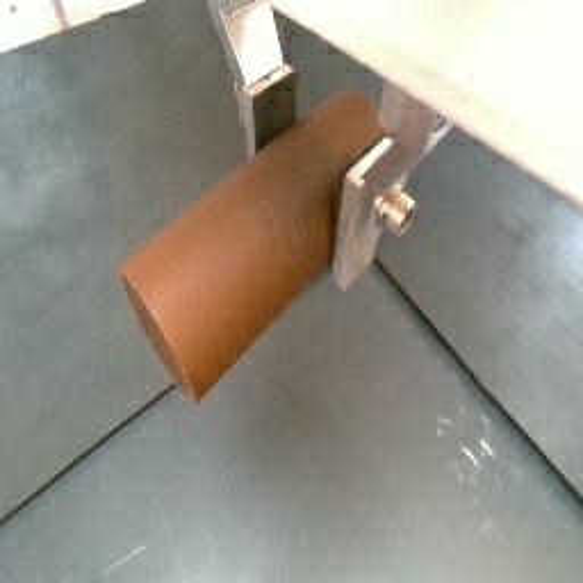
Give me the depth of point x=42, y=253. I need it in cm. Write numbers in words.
twenty-four centimetres
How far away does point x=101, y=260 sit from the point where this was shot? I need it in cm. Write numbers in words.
twenty-six centimetres
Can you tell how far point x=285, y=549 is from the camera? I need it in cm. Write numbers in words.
twenty-five centimetres
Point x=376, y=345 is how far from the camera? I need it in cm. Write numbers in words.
thirty-two centimetres
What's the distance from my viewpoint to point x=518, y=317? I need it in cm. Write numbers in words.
twenty-eight centimetres
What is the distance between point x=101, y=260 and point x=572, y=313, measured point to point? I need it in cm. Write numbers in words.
thirty-five centimetres
